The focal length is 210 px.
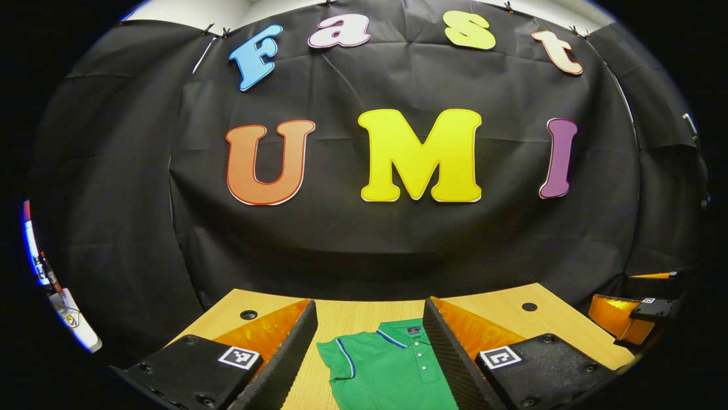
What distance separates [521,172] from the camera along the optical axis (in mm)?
458

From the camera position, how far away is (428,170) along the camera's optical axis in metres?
0.50

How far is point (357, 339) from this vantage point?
0.36 metres

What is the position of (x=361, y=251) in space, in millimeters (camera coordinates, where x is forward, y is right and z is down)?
(545, -7, 140)

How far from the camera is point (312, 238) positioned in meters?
0.55

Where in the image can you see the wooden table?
[351, 316]

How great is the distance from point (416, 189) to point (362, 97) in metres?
0.32

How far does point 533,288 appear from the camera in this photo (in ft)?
1.55

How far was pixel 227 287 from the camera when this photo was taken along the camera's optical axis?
588 millimetres

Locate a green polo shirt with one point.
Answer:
(387,382)

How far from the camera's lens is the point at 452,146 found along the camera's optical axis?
18.86 inches

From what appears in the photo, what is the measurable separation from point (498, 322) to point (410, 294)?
28.1 cm

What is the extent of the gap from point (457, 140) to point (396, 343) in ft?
1.82

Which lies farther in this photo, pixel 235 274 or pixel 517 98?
pixel 235 274

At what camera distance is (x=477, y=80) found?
0.43 metres

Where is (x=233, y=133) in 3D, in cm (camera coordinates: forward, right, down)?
(53.3, -41.4, -25.7)

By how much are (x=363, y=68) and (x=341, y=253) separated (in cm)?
60.1
